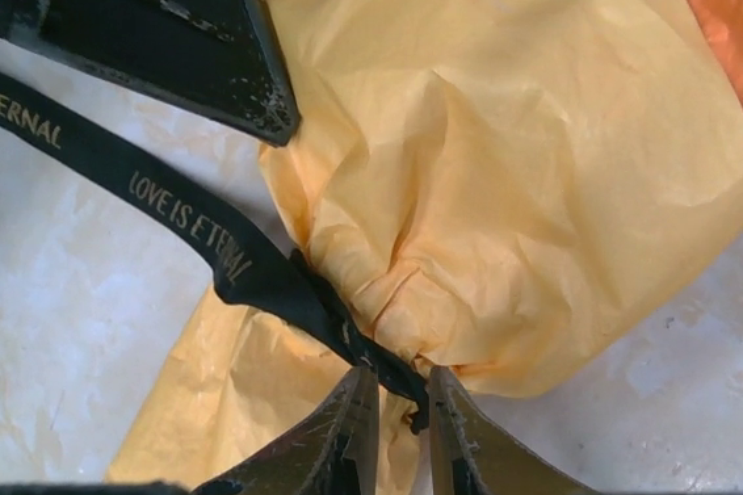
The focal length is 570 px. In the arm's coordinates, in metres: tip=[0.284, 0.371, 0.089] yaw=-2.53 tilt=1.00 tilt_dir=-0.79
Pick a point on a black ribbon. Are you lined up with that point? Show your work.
Black ribbon: pixel (269, 282)
Where the gripper would land if lowered straight down: (421, 376)
Offset right in the picture ~ -0.048 m
Offset up in the picture ~ 0.029 m
Picture right, in the arm's axes = (cos(yaw), sin(yaw)) = (cos(-2.53), sin(-2.53)) = (-0.819, -0.574)
Picture up, in the arm's axes = (-sin(yaw), cos(yaw)) = (0.574, -0.819)
Move = offset right * picture right + offset up * picture up = -0.048 * (-0.819, -0.574) + 0.029 * (0.574, -0.819) = (0.056, 0.004) m
Goal = tip + move = (0.284, 0.371) + (0.056, 0.004) = (0.340, 0.375) m
Length of the move = sqrt(0.056**2 + 0.004**2) = 0.056 m
Lined up (within 0.02 m)? 0.056 >= 0.02, so no
